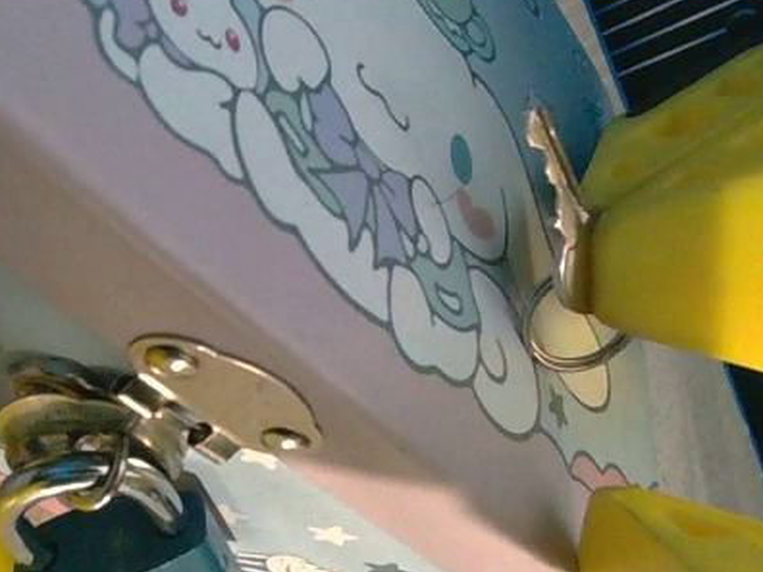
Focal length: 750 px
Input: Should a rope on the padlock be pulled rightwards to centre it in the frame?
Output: yes
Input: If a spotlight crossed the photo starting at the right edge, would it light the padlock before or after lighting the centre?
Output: after
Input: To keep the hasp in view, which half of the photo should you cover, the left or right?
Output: right
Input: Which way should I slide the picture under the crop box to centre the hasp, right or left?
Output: right
